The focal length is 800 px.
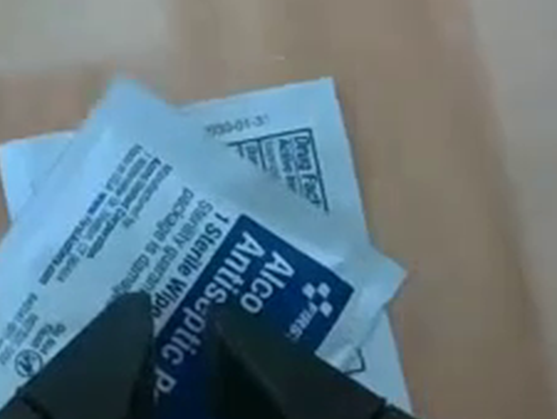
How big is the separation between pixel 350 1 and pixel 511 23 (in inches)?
0.90

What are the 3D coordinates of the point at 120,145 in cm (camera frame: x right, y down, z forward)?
(-2.2, -0.9, 10.9)

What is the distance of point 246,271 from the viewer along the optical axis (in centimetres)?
10.9

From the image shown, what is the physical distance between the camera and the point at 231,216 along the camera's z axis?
0.360ft

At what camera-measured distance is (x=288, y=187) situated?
0.112 metres

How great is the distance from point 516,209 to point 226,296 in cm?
4.2

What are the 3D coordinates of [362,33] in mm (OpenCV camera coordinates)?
(11, -25, 120)

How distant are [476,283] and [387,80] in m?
0.030

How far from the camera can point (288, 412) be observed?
0.076 metres

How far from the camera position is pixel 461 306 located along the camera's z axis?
11.7 centimetres

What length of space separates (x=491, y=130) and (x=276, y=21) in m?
0.033

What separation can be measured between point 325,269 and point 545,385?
3.3 centimetres

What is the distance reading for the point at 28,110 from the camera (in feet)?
0.361

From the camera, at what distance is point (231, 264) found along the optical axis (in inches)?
4.28

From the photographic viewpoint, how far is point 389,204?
0.383ft

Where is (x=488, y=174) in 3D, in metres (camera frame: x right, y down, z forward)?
(0.028, -0.005, 0.120)

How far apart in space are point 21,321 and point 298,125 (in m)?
0.047

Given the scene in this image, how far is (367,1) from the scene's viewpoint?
0.121 metres
